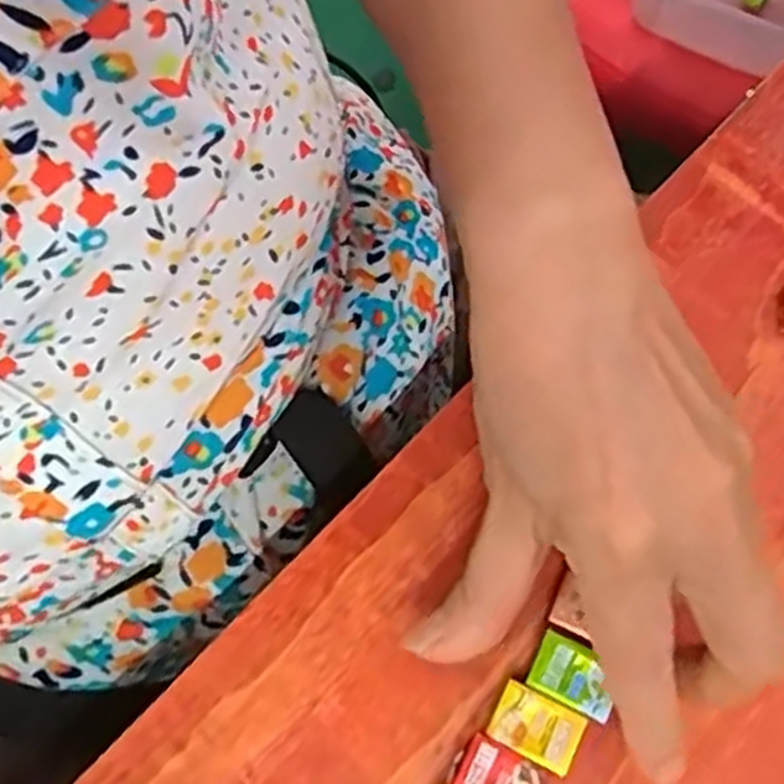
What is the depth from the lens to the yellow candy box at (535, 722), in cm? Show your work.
Edges: (494, 705), (577, 751)
Actual size parallel to the image plane ≈ 2.7 cm
Size in pixels = sqrt((577 - 494)^2 + (751 - 705)^2) = 95 px
Focal length ≈ 880 px
Distance = focal length * actual size / size in pixels = 880 * 2.7 / 95 = 25.0 cm
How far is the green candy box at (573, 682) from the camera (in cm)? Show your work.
Edges: (530, 664), (612, 709)
Actual size parallel to the image plane ≈ 2.7 cm
Size in pixels = sqrt((612 - 530)^2 + (709 - 664)^2) = 94 px
Distance = focal length * actual size / size in pixels = 880 * 2.7 / 94 = 25.3 cm
